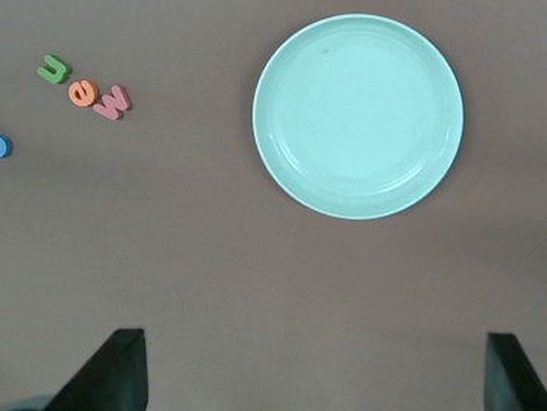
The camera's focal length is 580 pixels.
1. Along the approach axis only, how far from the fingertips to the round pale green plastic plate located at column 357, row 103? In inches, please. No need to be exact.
About 16 inches.
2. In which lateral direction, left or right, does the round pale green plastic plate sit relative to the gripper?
Should be right.
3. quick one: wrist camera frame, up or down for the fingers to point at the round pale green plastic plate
Needs to go up.
